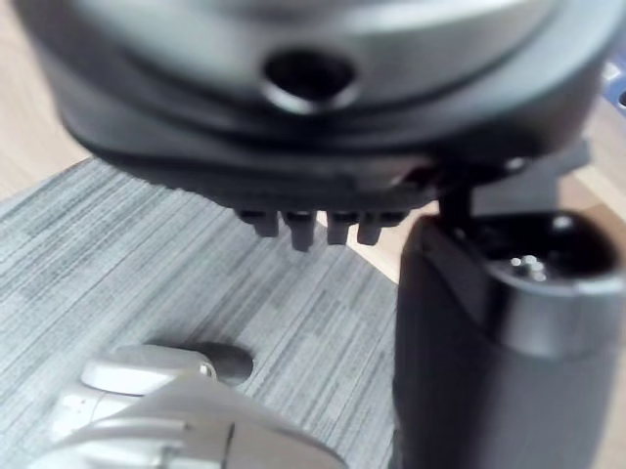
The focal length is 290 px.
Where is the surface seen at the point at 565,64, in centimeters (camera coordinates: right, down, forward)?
(3.6, -2.8, 4.3)

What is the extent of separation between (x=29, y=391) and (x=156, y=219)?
302 mm

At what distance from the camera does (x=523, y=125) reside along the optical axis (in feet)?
0.158

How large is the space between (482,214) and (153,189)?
1.931ft

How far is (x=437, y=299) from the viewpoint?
0.198 feet

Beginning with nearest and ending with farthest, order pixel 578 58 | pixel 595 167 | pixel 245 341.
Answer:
pixel 578 58 < pixel 595 167 < pixel 245 341

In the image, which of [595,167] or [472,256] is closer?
[472,256]

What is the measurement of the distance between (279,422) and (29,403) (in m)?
0.485

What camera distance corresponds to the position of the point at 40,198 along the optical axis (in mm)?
465

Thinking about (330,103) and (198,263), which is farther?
(198,263)

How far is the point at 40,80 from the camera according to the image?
1.089 feet

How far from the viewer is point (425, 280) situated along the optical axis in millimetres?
64

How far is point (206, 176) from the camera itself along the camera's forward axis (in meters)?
0.054

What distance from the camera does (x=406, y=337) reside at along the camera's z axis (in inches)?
2.88

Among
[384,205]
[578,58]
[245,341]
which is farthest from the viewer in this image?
[245,341]

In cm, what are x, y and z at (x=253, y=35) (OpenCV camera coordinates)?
(-1.0, -3.0, 3.9)

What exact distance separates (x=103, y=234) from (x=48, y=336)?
0.168m

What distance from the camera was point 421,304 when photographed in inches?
2.60

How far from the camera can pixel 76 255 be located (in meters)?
0.461

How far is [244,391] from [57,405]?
0.258 m

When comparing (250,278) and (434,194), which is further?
(250,278)

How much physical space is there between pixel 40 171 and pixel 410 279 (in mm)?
596

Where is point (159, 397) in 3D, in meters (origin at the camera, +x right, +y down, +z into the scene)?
(-0.081, 0.070, 0.142)
